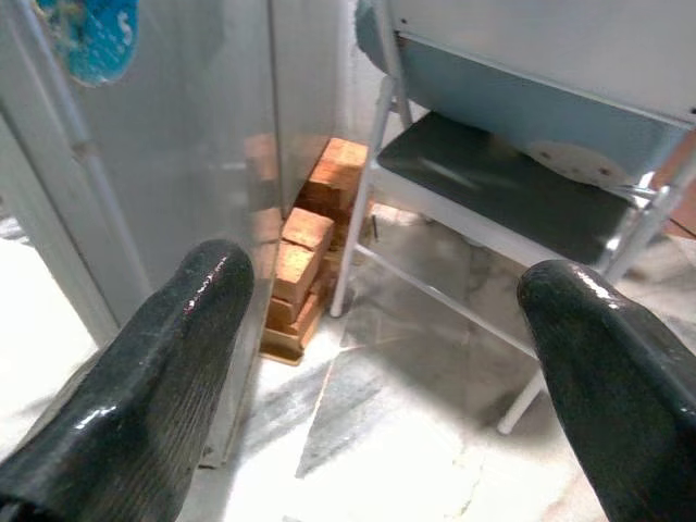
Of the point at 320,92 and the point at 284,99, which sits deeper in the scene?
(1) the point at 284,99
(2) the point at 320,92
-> (2)
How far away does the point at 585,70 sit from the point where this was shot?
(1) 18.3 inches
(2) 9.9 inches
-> (1)
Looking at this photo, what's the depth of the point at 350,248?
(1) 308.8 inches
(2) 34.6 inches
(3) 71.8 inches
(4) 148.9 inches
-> (2)
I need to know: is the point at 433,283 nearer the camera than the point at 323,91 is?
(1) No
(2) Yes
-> (1)
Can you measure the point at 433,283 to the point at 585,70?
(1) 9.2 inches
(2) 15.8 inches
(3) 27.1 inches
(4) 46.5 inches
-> (3)
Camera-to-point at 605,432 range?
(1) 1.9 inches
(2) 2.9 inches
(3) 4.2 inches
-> (2)
